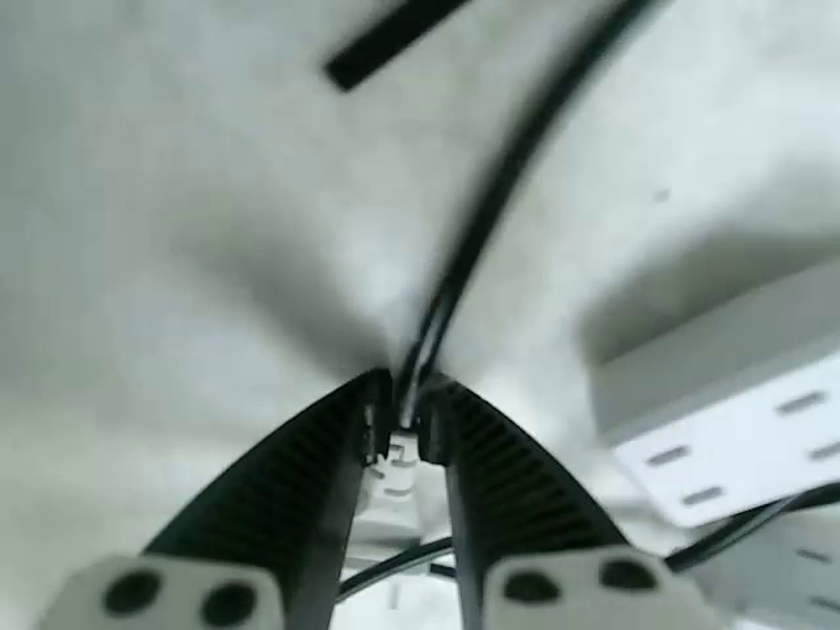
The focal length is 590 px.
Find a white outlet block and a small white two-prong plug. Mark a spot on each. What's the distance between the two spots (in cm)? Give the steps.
White outlet block: pixel (735, 421), depth ≈ 9.9 cm
Small white two-prong plug: pixel (390, 474), depth ≈ 12.9 cm
Difference in the image plane ≈ 6.1 cm
Depth difference = 12.9 − 9.9 = 3.0 cm
Total distance = √(difference in the image plane² + depth difference²) = √(6.1² + 3.0²) = 6.8 cm
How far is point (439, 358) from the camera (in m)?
0.117
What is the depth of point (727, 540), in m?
0.122
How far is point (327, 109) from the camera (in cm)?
9.2
